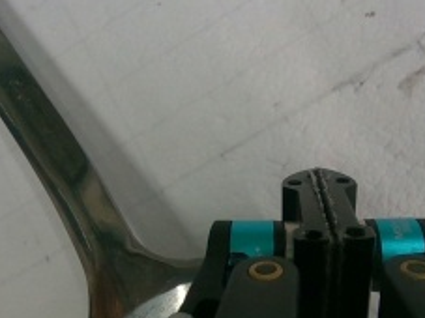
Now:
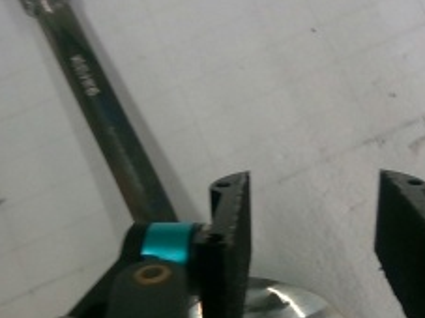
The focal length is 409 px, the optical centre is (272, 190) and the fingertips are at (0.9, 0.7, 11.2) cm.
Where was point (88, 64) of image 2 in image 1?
out of view
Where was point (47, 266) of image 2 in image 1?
out of view
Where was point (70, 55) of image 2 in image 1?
out of view
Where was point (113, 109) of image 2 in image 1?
[10, 65]
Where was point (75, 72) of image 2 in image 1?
out of view
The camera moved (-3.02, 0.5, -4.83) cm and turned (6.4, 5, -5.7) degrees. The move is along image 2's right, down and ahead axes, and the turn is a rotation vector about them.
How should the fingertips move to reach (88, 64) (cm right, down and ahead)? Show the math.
Same point in image 1: out of view, so can't triangulate
Depth by eye ~ 17.6 cm
Right of the camera = (x - centre x) * depth / focal length = (88 - 272) * 17.6 / 409 = -7.9 cm
Down from the camera = (y - centre y) * depth / focal length = (64 - 190) * 17.6 / 409 = -5.4 cm
Offset = (right, down, depth) - fingertips = (-7.9, -5.4, 17.6) - (0.9, 0.7, 11.2) = (-8.8, -6.1, 6.4) cm
Would closing now pinch that exact spot? no
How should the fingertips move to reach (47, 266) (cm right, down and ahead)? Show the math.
Same point in image 1: out of view, so can't triangulate
Depth by eye ~ 17.7 cm
Right of the camera = (x - centre x) * depth / focal length = (47 - 272) * 17.7 / 409 = -9.7 cm
Down from the camera = (y - centre y) * depth / focal length = (266 - 190) * 17.7 / 409 = 3.3 cm
Offset = (right, down, depth) - fingertips = (-9.7, 3.3, 17.7) - (0.9, 0.7, 11.2) = (-10.6, 2.6, 6.5) cm
Would closing now pinch that exact spot? no
